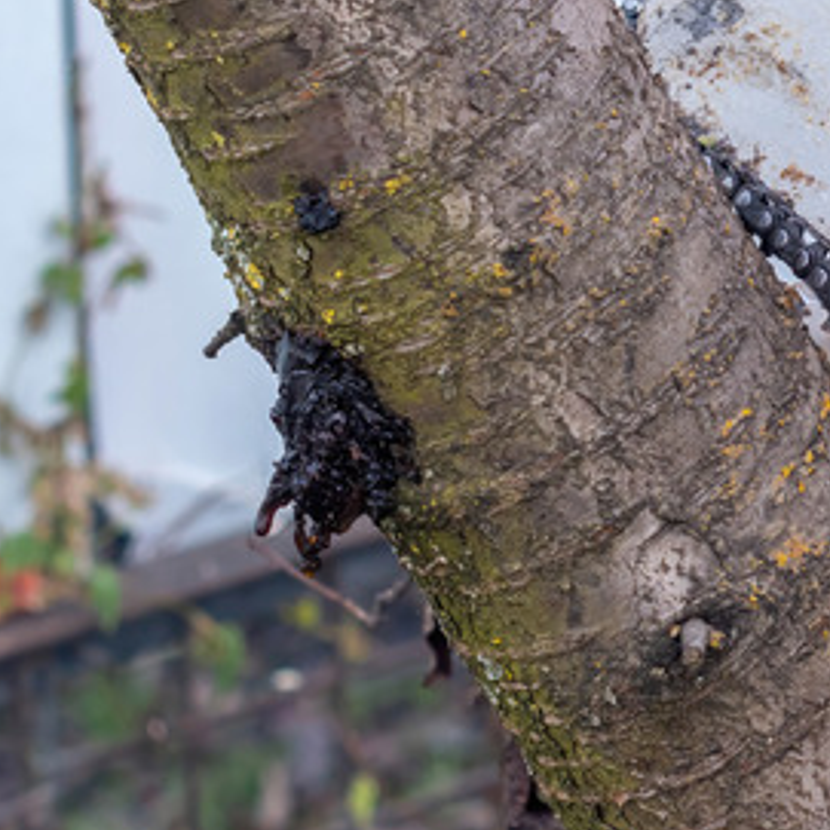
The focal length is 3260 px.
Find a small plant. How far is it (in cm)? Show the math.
Position in the image: (68, 427)
Opposite edges: (56, 595), (93, 173)
Size in pixels = sqrt((93 - 56)^2 + (595 - 173)^2) = 424 px
Physical size ≈ 17.2 cm
Depth = focal length * physical size / size in pixels = 3260 * 17.2 / 424 = 132.2 cm
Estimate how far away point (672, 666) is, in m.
0.742
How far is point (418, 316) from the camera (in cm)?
71.8
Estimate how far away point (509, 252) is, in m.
0.715
